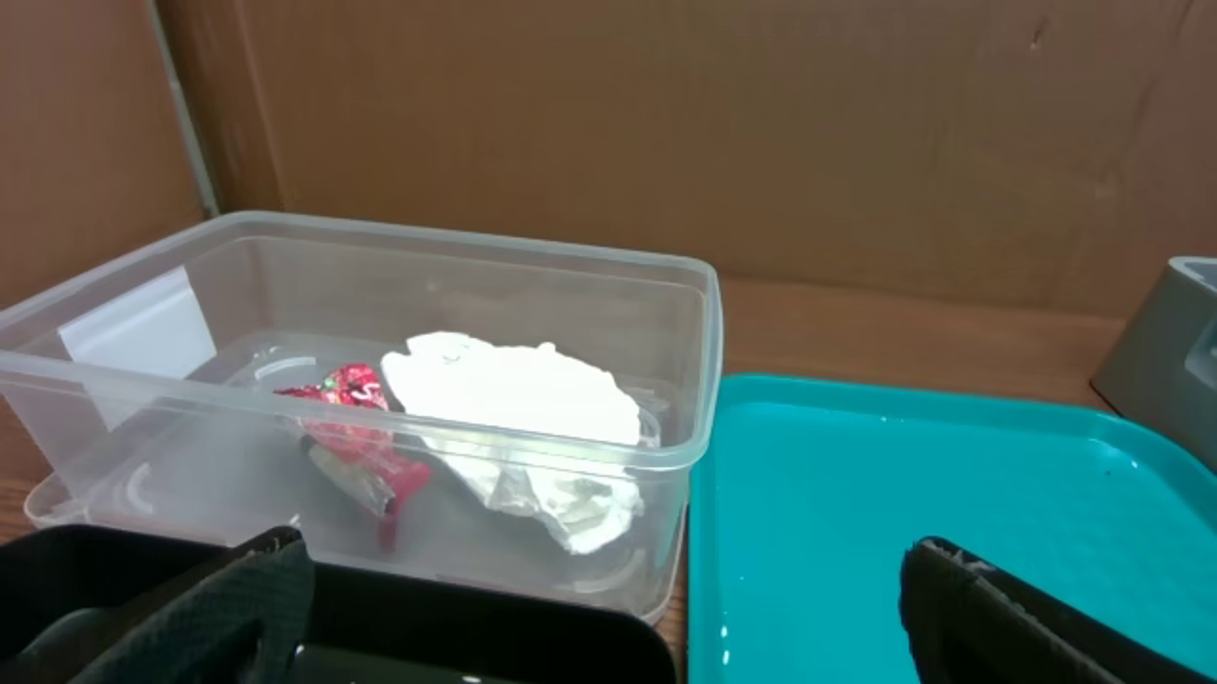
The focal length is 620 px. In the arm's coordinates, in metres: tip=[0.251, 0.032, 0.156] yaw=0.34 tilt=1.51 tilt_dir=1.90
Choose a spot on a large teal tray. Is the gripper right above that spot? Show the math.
Large teal tray: pixel (847, 468)
Spot straight below the gripper: below the image
Gap right in the image ≈ 0.153 m
Gap up in the image ≈ 0.215 m
Image right, in the arm's axes = (cos(yaw), sin(yaw)) = (cos(0.34), sin(0.34)) = (0.943, 0.333)
Image up, in the arm's axes = (-sin(yaw), cos(yaw)) = (-0.333, 0.943)
Move = gap right × image right + gap up × image up = 0.153 × (0.943, 0.333) + 0.215 × (-0.333, 0.943) = (0.073, 0.254) m
Goal = tip + move = (0.251, 0.032) + (0.073, 0.254) = (0.324, 0.286) m
Distance to move = √(0.073² + 0.254²) = 0.264 m
Lined up (within 0.02 m)? 0.264 ≥ 0.02, so no
